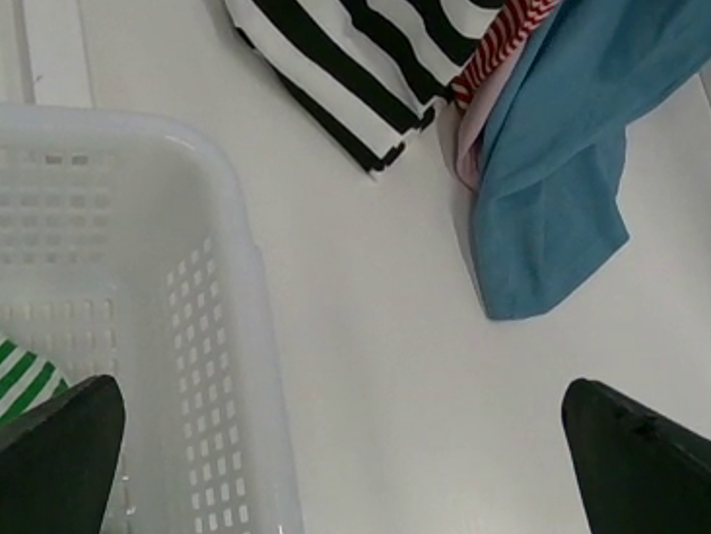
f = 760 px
- What's the depth to the surface at 212,404 (centimeters)?
- 31.8 centimetres.
- Which of the surface at 203,171 or the surface at 618,443 is the shorter distance from the camera?
- The surface at 618,443.
- How much extra depth does the surface at 636,166 have over the surface at 309,20 (centimeters)?
- 11.4 centimetres.
